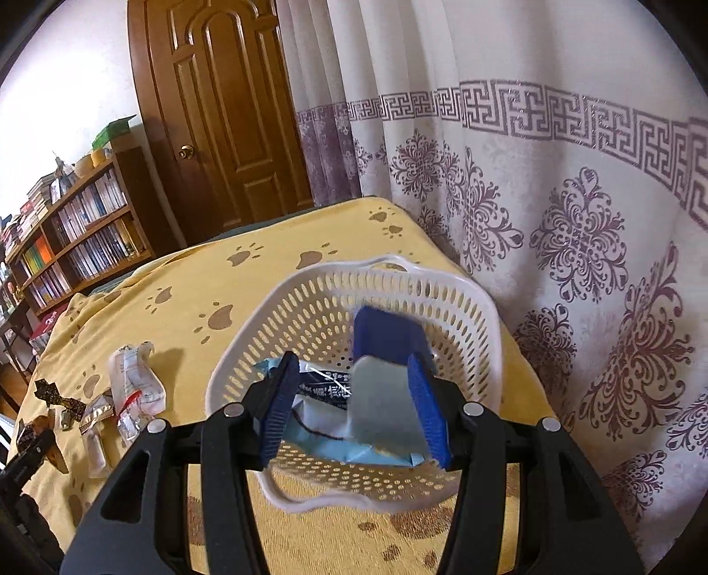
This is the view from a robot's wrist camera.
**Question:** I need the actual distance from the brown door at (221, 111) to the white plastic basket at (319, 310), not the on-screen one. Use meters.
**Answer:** roughly 1.267 m

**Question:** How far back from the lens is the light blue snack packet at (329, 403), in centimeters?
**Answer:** roughly 14.2 cm

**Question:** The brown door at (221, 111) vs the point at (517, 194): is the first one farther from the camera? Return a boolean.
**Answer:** true

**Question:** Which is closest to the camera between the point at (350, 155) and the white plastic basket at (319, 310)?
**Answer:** the white plastic basket at (319, 310)

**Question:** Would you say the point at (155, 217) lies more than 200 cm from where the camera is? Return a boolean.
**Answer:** false

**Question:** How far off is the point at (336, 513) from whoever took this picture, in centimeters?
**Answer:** roughly 13.5 cm

